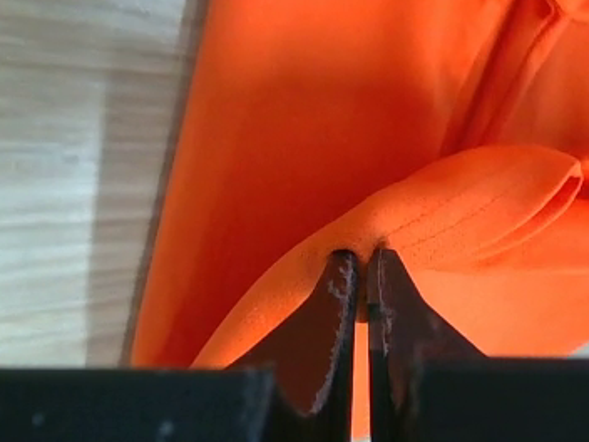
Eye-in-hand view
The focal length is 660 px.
which nearer the point at (394, 210) vs the point at (208, 384):
The point at (208, 384)
the point at (402, 4) observed depth:
0.189m
the point at (265, 345) depth estimate:
0.090m
distant one of the point at (116, 119), the point at (395, 166):
The point at (395, 166)
range the point at (402, 4) to the point at (395, 166):
0.053m
